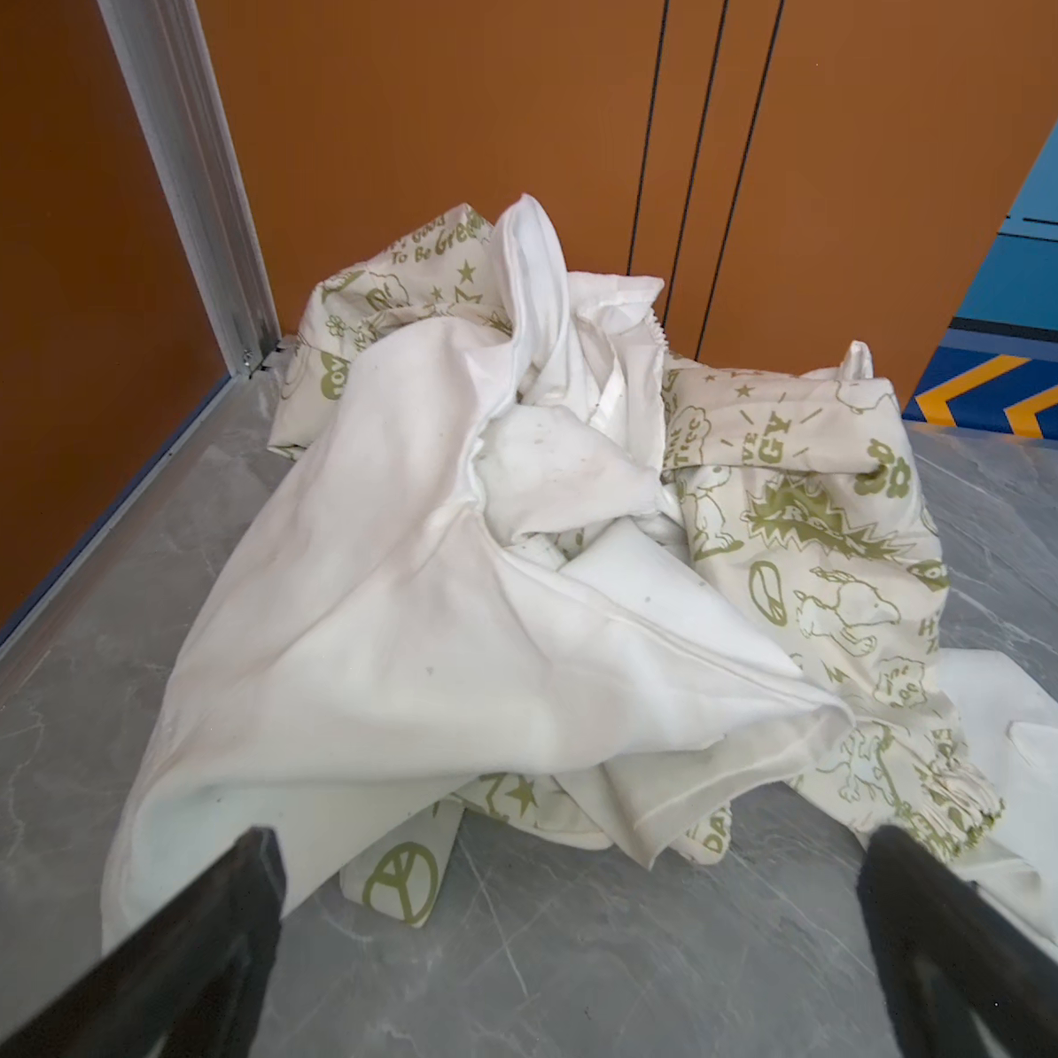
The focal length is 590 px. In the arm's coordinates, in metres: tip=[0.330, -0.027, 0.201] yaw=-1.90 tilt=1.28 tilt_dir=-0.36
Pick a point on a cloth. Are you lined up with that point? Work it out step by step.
Cloth: pixel (394, 658)
Going straight down, the gripper lands at: (522, 1053)
Offset right in the picture ≈ -0.054 m
Offset up in the picture ≈ 0.086 m
Picture right, in the arm's axes = (cos(yaw), sin(yaw)) = (cos(-1.90), sin(-1.90)) = (-0.323, -0.946)
Picture up, in the arm's axes = (-sin(yaw), cos(yaw)) = (0.946, -0.323)
Move = offset right × picture right + offset up × picture up = -0.054 × (-0.323, -0.946) + 0.086 × (0.946, -0.323) = (0.099, 0.023) m
Goal = tip + move = (0.330, -0.027) + (0.099, 0.023) = (0.429, -0.004) m
Distance to move = √(0.099² + 0.023²) = 0.102 m
Lined up (within 0.02 m)? 0.102 ≥ 0.02, so no
